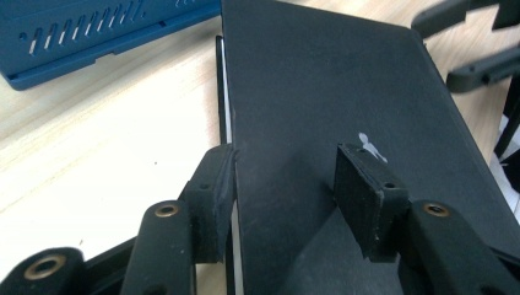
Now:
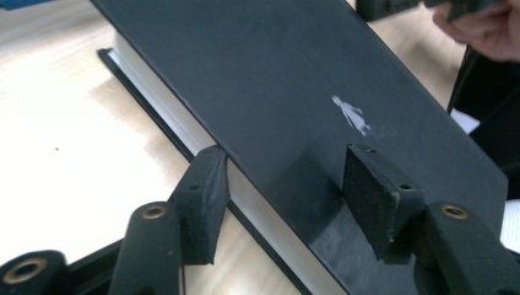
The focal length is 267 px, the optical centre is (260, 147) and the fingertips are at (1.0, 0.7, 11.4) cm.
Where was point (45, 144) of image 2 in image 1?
[147, 158]
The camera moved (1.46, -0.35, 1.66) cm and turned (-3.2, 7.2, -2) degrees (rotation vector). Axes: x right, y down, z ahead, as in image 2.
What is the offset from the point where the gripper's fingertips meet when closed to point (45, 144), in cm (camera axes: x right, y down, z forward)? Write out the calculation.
Same point in image 1: (147, 158)
Lens distortion: small
Corrected for the turn = (147, 158) rotated by (3.2, -7.2, 2) degrees = (105, 138)
Parallax in x = 105 - 45 = 60 px
Pixels from centre = 105 - 260 = -155 px
Depth = (focal length × move right - pixels from centre × move ahead) / parallax = (267 × 1.46 - (-155) × 1.66) / 60 = (389.82 - (-257.3)) / 60 = 647.12 / 60 = 10.8 cm
Right of the camera = (x - centre x) × depth / focal length = (45 - 260) × 10.8 / 267 = -8.7 cm
Down from the camera = (y - centre y) × depth / focal length = (144 - 147) × 10.8 / 267 = -0.1 cm
From the fingertips = (right, down, depth) - fingertips = (-8.7, -0.1, 10.8) - (1.0, 0.7, 11.4) = (-9.7, -0.8, -0.6) cm
Between the fingers? no
